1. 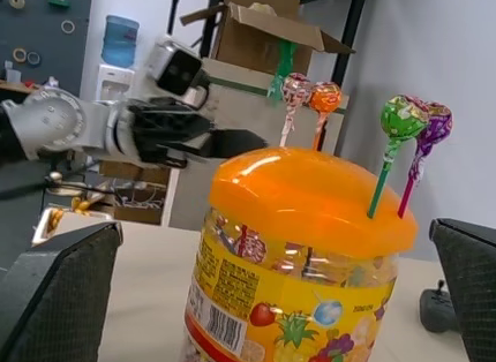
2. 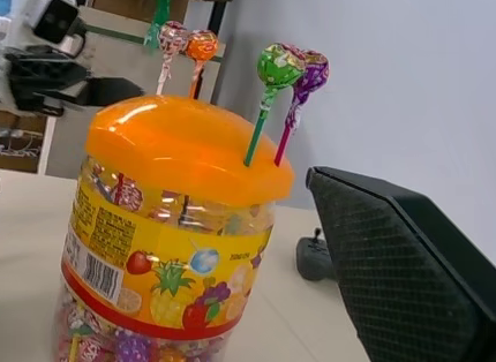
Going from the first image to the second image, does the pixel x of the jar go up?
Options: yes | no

no

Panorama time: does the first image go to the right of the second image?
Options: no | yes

no

